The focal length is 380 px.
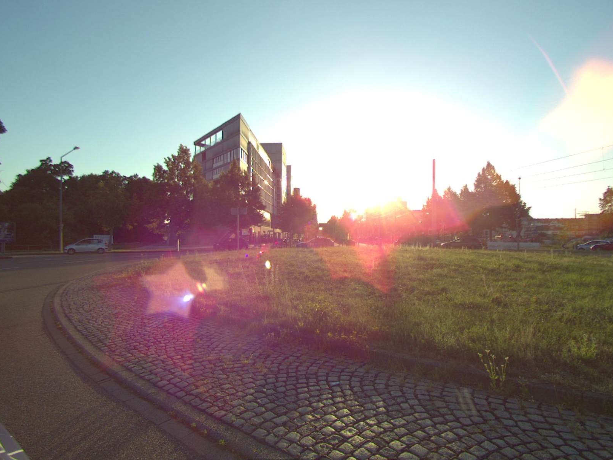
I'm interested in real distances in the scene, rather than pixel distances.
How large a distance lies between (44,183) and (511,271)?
2860 inches

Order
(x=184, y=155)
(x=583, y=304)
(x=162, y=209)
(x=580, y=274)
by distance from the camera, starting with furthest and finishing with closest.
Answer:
(x=184, y=155)
(x=162, y=209)
(x=580, y=274)
(x=583, y=304)

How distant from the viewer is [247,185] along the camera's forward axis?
54289 millimetres

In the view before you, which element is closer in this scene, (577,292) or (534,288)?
(577,292)

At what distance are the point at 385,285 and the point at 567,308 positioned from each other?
11.9 ft

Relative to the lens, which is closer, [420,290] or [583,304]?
[583,304]

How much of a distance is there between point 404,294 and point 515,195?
6882 centimetres

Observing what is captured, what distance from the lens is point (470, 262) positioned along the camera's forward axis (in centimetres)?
1425

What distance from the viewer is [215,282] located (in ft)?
31.5

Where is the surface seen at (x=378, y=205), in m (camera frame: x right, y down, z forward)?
(10.70, -3.62, 57.79)

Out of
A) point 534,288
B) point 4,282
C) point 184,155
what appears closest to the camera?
point 534,288

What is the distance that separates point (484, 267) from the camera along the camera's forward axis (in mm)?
12451

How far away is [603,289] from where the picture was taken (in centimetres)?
801

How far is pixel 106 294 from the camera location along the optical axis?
8.72 meters

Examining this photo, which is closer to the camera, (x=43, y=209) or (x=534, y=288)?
(x=534, y=288)

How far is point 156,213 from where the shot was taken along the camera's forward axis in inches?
1831

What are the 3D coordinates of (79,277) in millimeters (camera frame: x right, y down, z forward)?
(-7955, 1632, 13038)

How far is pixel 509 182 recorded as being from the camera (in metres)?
68.5

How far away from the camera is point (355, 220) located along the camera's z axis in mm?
79879

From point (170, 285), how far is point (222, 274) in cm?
248

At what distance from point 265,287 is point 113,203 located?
38084 mm

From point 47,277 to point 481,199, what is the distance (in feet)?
225

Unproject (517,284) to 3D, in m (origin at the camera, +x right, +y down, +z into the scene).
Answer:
(4.78, 1.21, 8.93)
